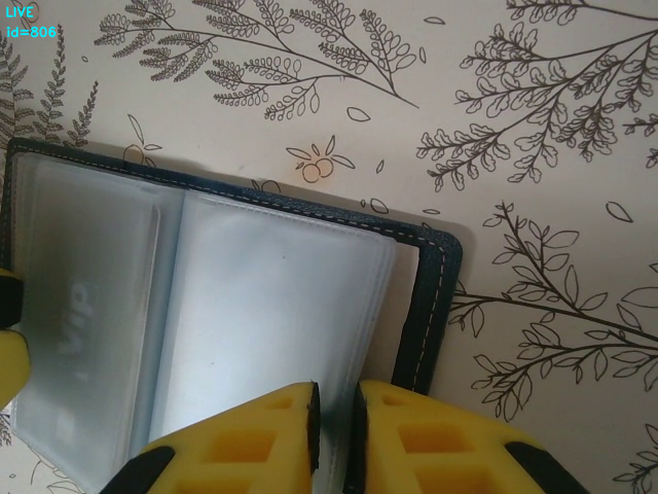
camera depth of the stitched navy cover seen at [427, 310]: 92 mm
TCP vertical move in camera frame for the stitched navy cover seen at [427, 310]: up
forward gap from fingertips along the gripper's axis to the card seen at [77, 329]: 31 mm
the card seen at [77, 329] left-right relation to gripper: left
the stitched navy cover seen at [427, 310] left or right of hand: right
